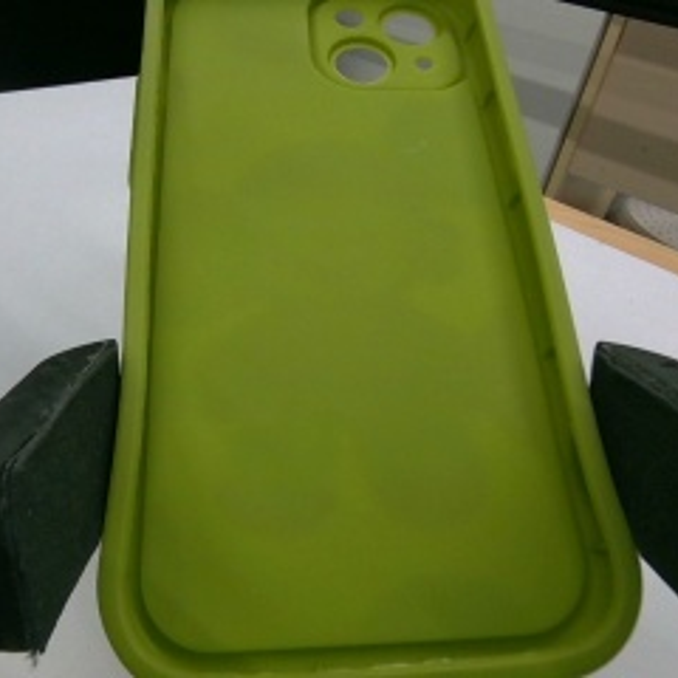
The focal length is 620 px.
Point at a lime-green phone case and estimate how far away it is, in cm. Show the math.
Position in the image: (368, 529)
Opposite edges: (125, 337), (572, 337)
Size in the image = 572 - 125 = 447 px
Actual size ≈ 6.9 cm
Distance from the camera = focal length * actual size / size in the image = 620 * 6.9 / 447 = 9.6 cm
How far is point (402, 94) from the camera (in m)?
0.130
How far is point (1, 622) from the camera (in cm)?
6.5
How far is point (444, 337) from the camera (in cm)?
10.0
